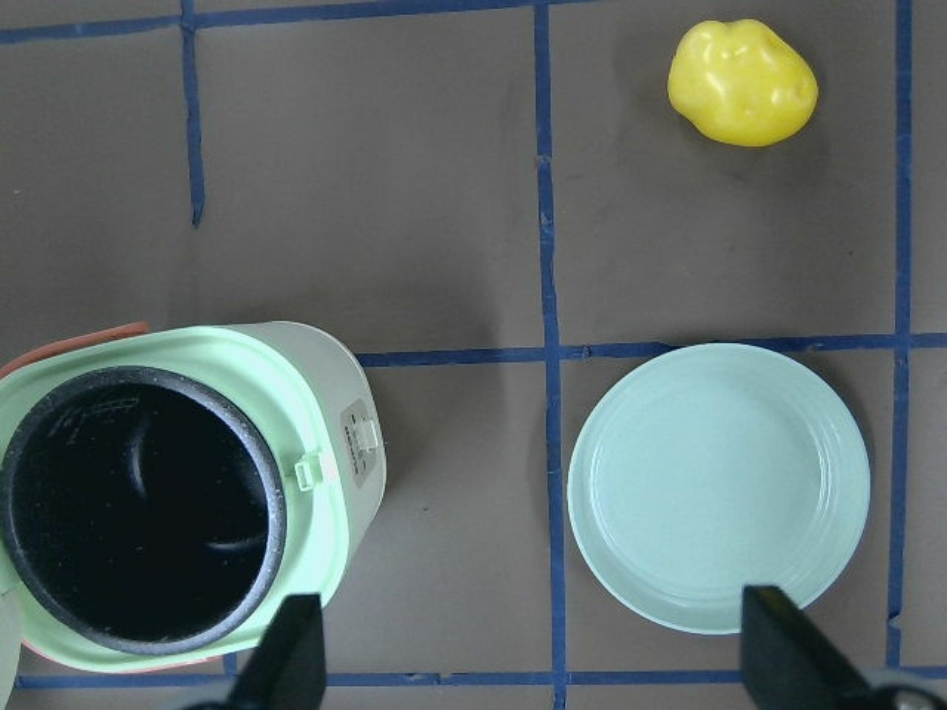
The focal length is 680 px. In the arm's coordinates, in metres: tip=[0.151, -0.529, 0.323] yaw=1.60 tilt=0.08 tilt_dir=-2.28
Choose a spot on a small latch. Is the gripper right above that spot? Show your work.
Small latch: at (307, 471)
Spot straight below the gripper: (524, 419)
Error right in the image ≈ -0.102 m
Error up in the image ≈ 0.000 m
Image right, in the arm's axes = (cos(yaw), sin(yaw)) = (cos(1.60), sin(1.60)) = (-0.029, 1.000)
Image up, in the arm's axes = (-sin(yaw), cos(yaw)) = (-1.000, -0.029)
Move = error right * image right + error up * image up = -0.102 * (-0.029, 1.000) + 0.000 * (-1.000, -0.029) = (0.003, -0.102) m
New position = tip + move = (0.151, -0.529) + (0.003, -0.102) = (0.154, -0.631) m
Length of the move = sqrt(0.003^2 + (-0.102)^2) = 0.102 m
Lined up (within 0.02 m)? 0.102 >= 0.02, so no
